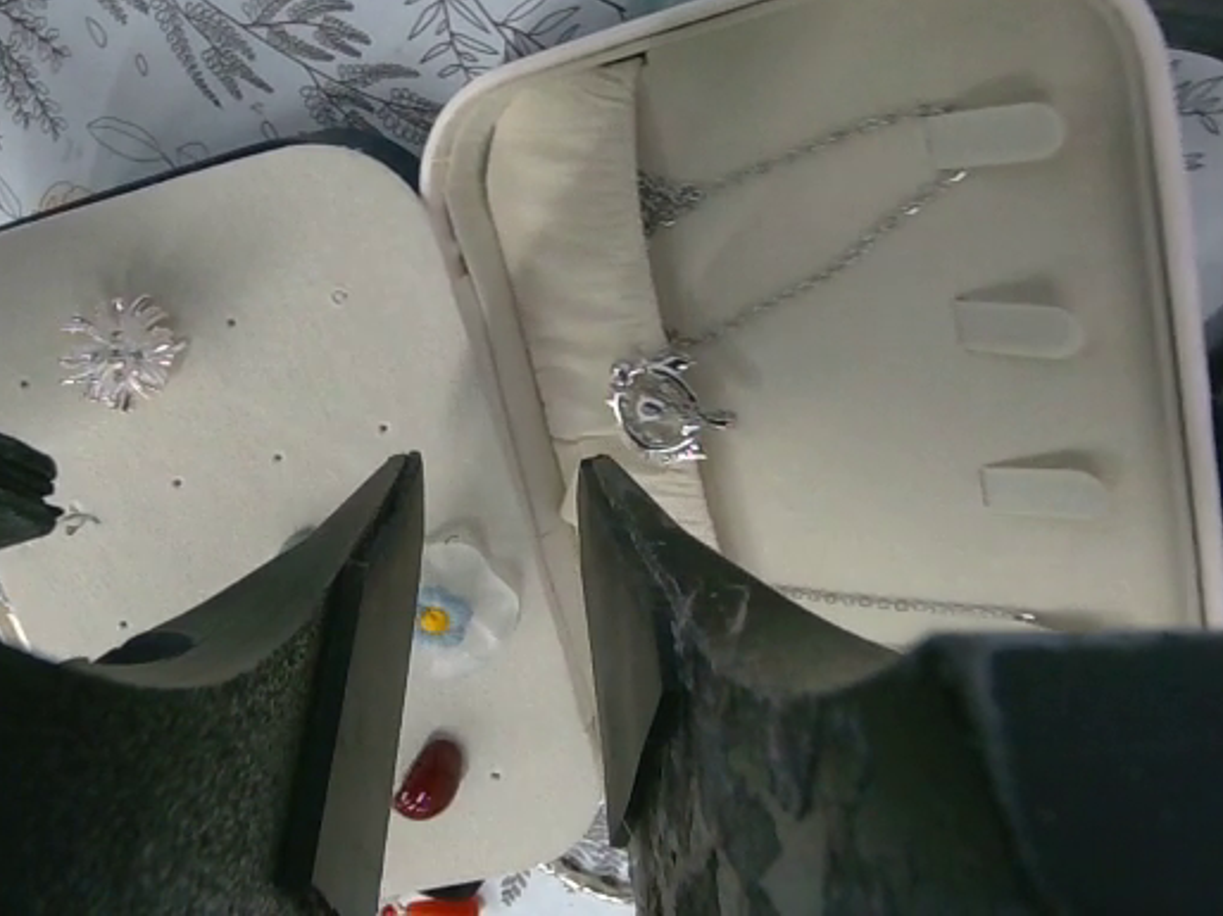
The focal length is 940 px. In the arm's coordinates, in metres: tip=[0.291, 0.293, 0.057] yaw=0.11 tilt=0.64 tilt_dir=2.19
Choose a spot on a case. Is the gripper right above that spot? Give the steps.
Case: pixel (350, 322)
Where the gripper would land: (550, 414)
Error right in the picture ≈ -0.033 m
Error up in the picture ≈ 0.019 m
Picture right, in the arm's axes = (cos(yaw), sin(yaw)) = (cos(0.11), sin(0.11)) = (0.994, 0.110)
Picture up, in the arm's axes = (-sin(yaw), cos(yaw)) = (-0.110, 0.994)
Move = error right × picture right + error up × picture up = -0.033 × (0.994, 0.110) + 0.019 × (-0.110, 0.994) = (-0.035, 0.015) m
Target = tip + move = (0.291, 0.293) + (-0.035, 0.015) = (0.256, 0.308) m
Distance to move = √((-0.035)² + 0.015²) = 0.038 m
Lined up (within 0.02 m)? 0.038 ≥ 0.02, so no
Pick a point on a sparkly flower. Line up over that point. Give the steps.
Sparkly flower: pixel (129, 355)
Where the gripper would land: (550, 414)
Error right in the picture ≈ -0.070 m
Error up in the picture ≈ 0.013 m
Picture right, in the arm's axes = (cos(yaw), sin(yaw)) = (cos(0.11), sin(0.11)) = (0.994, 0.110)
Picture up, in the arm's axes = (-sin(yaw), cos(yaw)) = (-0.110, 0.994)
Move = error right × picture right + error up × picture up = -0.070 × (0.994, 0.110) + 0.013 × (-0.110, 0.994) = (-0.071, 0.005) m
Target = tip + move = (0.291, 0.293) + (-0.071, 0.005) = (0.220, 0.298) m
Distance to move = √((-0.071)² + 0.005²) = 0.071 m
Already lined up (within 0.02 m)? 0.071 ≥ 0.02, so no
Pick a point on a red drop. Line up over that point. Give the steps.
Red drop: pixel (431, 783)
Where the gripper would land: (550, 414)
Error right in the picture ≈ -0.017 m
Error up in the picture ≈ -0.074 m
Picture right, in the arm's axes = (cos(yaw), sin(yaw)) = (cos(0.11), sin(0.11)) = (0.994, 0.110)
Picture up, in the arm's axes = (-sin(yaw), cos(yaw)) = (-0.110, 0.994)
Move = error right × picture right + error up × picture up = -0.017 × (0.994, 0.110) + (-0.074) × (-0.110, 0.994) = (-0.009, -0.075) m
Target = tip + move = (0.291, 0.293) + (-0.009, -0.075) = (0.282, 0.218) m
Distance to move = √((-0.009)² + (-0.075)²) = 0.076 m
Already lined up (within 0.02 m)? 0.076 ≥ 0.02, so no
